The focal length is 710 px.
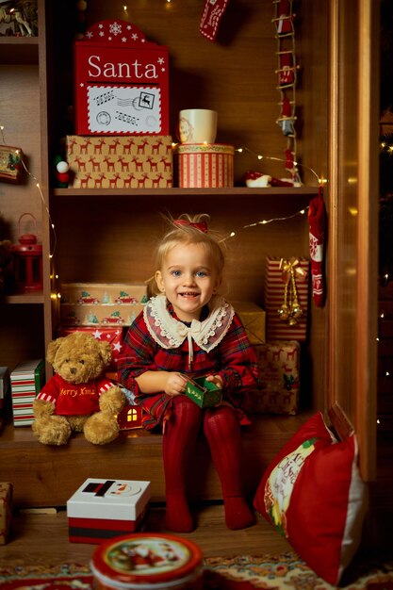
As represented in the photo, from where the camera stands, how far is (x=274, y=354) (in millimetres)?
2189

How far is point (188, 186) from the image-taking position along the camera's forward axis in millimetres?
2150

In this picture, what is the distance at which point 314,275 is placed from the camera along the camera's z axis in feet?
6.88

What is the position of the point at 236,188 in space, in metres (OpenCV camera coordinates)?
(0.12, -0.32, 2.12)

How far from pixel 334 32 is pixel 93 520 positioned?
1.39 m

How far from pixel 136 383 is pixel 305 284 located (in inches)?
25.5

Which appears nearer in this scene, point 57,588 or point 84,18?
point 57,588

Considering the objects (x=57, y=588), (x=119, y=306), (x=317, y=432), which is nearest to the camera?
(x=57, y=588)

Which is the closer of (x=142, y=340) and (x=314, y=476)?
(x=314, y=476)

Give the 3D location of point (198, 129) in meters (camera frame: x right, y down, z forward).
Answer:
(0.01, -0.51, 2.16)

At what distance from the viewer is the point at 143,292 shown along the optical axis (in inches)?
86.5

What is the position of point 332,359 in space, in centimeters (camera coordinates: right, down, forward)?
(38, 18, 197)

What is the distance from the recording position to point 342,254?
1779mm

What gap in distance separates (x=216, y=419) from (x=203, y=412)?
0.19 feet

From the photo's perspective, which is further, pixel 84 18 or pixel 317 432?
pixel 84 18

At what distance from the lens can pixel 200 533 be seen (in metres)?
1.75

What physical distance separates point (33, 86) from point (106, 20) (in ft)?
1.05

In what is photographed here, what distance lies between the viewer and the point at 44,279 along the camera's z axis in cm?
205

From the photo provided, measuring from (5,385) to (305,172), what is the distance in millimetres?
1173

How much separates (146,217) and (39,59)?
24.4 inches

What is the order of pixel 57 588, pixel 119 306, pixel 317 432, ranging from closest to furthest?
pixel 57 588 → pixel 317 432 → pixel 119 306

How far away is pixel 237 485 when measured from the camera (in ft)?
6.03

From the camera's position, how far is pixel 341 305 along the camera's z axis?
70.9 inches
